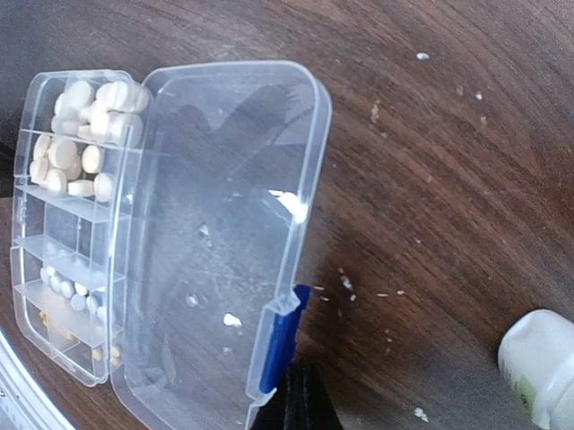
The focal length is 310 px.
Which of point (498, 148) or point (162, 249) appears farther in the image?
point (162, 249)

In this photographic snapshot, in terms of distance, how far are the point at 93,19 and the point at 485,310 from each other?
0.20m

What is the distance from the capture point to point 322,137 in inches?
3.47

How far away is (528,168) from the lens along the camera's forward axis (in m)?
0.08

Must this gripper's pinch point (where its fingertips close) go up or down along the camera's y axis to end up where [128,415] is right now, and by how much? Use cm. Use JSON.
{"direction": "down", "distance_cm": 5.0}

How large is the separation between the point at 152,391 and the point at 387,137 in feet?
0.46

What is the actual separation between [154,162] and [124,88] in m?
0.03

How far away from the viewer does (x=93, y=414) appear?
12.4 cm

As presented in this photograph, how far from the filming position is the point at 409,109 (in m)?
0.08

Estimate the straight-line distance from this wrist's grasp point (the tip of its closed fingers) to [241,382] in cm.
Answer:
2.4

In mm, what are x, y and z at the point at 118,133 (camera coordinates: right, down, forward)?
(-58, -26, 89)

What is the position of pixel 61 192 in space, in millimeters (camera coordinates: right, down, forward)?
(-88, -8, 93)

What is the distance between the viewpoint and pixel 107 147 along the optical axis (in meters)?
0.09

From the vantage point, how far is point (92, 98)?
0.09 m

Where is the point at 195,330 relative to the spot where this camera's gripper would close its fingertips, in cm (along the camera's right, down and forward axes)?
(-3.6, -1.2, 1.0)

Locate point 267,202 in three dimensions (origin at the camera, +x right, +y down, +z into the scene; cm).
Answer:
(-0.7, -0.3, 9.3)

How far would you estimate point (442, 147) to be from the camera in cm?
8.2

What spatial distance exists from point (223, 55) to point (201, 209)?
0.174 feet

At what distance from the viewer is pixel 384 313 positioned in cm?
8.9

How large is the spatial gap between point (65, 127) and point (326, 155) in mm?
100

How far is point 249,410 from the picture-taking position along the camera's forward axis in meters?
0.10

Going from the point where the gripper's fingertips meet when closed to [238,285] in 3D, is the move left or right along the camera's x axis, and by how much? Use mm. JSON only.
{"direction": "left", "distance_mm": 19}

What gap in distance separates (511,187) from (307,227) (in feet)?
0.22

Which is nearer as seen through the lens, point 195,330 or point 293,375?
point 293,375
